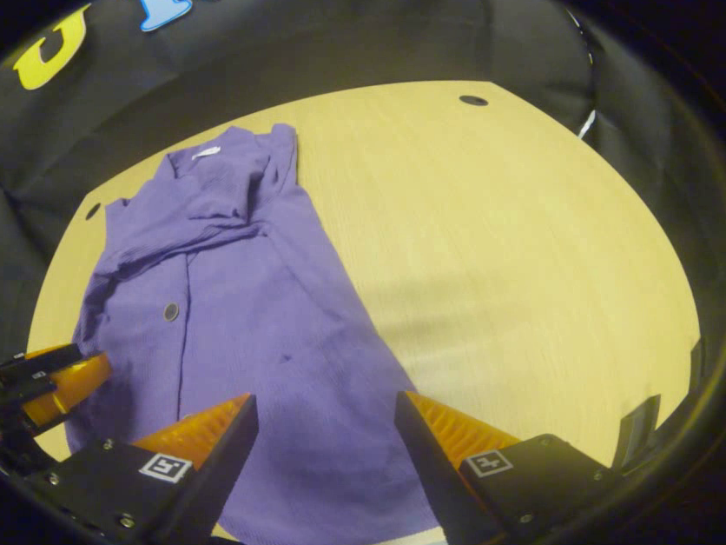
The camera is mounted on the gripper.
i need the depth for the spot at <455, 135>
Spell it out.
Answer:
thirty-two centimetres
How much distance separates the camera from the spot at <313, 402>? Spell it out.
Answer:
sixteen centimetres
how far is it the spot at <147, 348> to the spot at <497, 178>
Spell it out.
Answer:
forty-one centimetres
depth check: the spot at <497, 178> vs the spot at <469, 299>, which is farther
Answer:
the spot at <497, 178>
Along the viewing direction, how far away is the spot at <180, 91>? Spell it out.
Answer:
thirty-seven centimetres
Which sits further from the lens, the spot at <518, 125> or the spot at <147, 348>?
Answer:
the spot at <518, 125>
